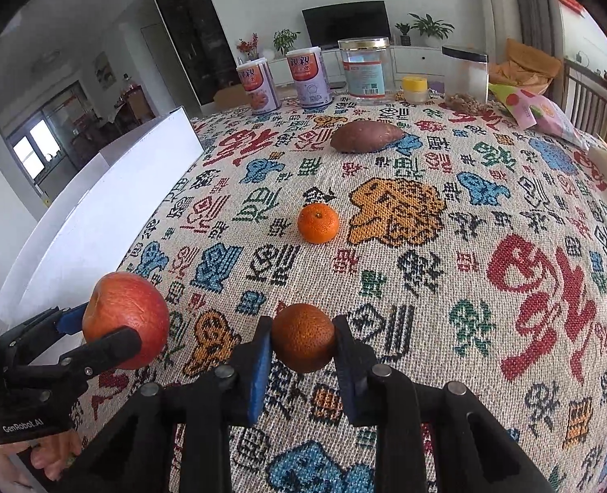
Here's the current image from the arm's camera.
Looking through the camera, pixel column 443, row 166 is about 233 millimetres away.
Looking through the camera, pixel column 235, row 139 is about 407 millimetres away.
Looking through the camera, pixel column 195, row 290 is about 203 millimetres away.
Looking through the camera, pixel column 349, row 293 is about 167 millimetres away.
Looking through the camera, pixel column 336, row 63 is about 2107 millimetres away.
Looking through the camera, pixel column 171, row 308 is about 196 millimetres away.
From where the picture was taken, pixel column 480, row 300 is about 136 millimetres away.
